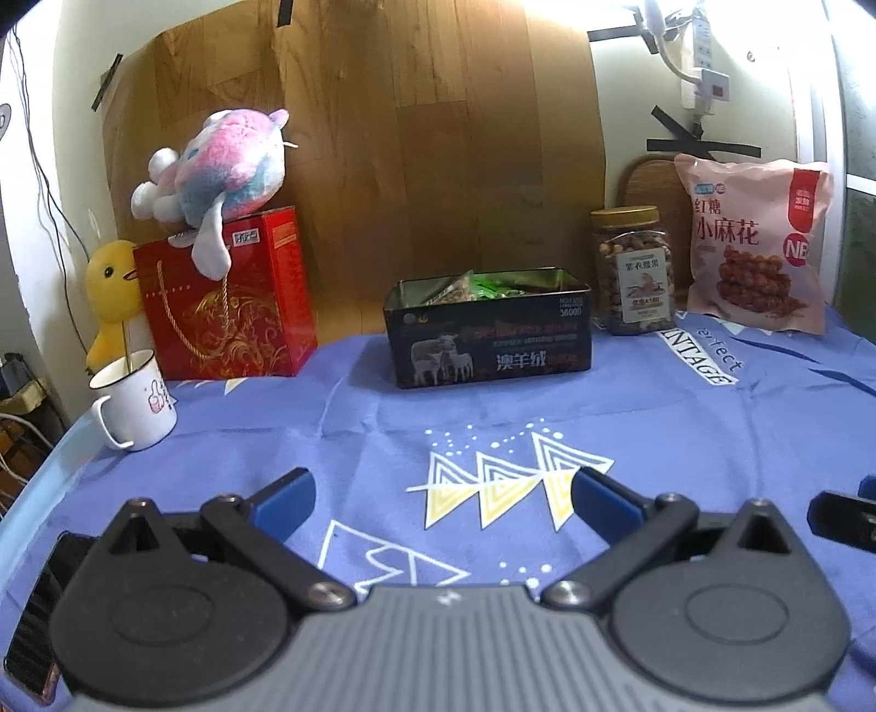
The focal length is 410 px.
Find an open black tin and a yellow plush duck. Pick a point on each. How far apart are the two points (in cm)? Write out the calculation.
Open black tin: at (488, 334), depth: about 38.0 cm
Yellow plush duck: at (110, 296), depth: about 38.4 cm
Difference across the image: about 47.9 cm
Depth difference = 38.4 - 38.0 = 0.4 cm
Total distance = sqrt(difference across the image^2 + depth difference^2) = sqrt(47.9^2 + 0.4^2) = 47.9 cm
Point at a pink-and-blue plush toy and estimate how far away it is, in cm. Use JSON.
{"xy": [219, 165], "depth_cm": 32.9}
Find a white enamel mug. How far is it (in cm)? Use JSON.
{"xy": [134, 403], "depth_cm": 32.0}
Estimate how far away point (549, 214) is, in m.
0.495
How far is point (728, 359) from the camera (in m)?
0.361
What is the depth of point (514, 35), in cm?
37.0
